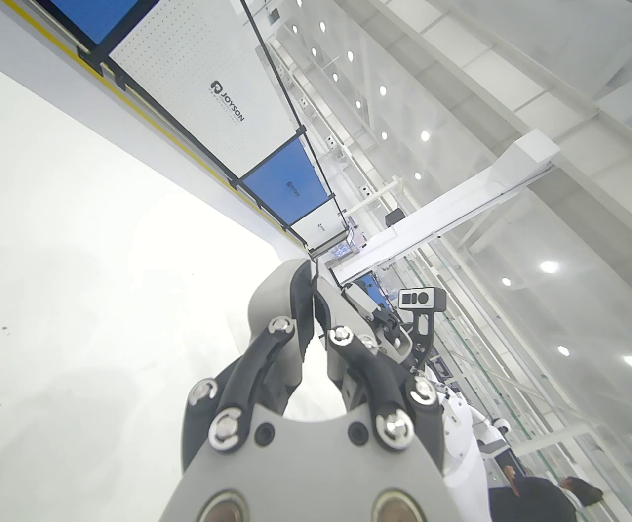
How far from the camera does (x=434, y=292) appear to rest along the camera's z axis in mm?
316

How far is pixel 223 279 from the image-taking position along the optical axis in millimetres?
407

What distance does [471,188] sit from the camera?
8.389 ft

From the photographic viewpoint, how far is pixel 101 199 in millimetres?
258

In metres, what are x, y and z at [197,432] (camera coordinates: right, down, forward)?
(-0.032, 0.047, 0.062)

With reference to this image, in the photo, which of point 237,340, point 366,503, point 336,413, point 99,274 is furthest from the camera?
point 336,413

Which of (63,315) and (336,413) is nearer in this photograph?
(63,315)

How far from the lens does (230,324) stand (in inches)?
14.17

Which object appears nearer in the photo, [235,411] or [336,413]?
[235,411]

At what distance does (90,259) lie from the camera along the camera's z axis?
0.22 meters

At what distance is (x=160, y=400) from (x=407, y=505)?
9.73 inches

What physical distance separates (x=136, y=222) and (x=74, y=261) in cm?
10.1

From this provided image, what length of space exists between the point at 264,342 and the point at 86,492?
186 millimetres

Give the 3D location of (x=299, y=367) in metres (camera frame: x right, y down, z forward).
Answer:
(-0.004, 0.043, 0.094)

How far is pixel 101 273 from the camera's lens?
21.9 centimetres

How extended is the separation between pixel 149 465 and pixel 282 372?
0.632ft

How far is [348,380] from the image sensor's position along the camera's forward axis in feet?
0.27
